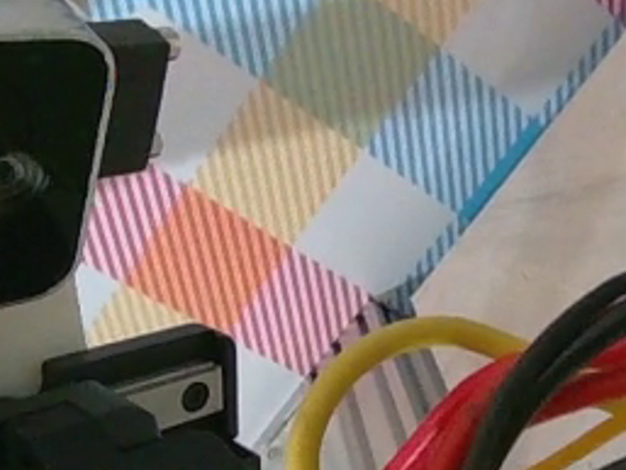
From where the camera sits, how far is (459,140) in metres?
0.674

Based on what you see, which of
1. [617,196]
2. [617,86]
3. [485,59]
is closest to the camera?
[617,196]

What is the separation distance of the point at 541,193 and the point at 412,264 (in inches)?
5.81

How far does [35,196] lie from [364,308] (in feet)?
1.970

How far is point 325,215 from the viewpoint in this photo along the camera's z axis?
0.685 meters

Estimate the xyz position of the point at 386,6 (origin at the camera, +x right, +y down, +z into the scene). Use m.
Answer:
(0.049, -0.148, 0.631)

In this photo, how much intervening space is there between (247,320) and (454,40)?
24.9 cm

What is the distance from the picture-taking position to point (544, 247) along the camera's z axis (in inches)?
21.74

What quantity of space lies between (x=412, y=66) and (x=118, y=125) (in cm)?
52.8

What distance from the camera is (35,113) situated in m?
0.118

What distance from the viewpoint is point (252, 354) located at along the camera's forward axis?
72.3cm

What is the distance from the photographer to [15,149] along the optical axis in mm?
120

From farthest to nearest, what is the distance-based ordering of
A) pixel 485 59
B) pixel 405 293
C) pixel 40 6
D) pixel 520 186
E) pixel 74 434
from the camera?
1. pixel 405 293
2. pixel 485 59
3. pixel 520 186
4. pixel 74 434
5. pixel 40 6

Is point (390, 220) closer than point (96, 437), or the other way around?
point (96, 437)

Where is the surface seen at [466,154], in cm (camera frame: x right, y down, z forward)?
(11.0, -5.7, 67.9)

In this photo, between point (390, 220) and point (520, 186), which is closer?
point (520, 186)

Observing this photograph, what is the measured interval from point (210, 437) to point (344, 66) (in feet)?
1.708

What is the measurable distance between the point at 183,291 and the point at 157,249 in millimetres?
38

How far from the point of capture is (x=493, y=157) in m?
0.683

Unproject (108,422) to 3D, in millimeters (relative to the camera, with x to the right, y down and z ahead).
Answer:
(-30, 28, 142)

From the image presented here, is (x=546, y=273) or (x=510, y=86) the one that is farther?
(x=510, y=86)

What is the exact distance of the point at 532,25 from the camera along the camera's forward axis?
0.647 m

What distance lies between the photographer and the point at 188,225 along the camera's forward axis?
2.220 ft
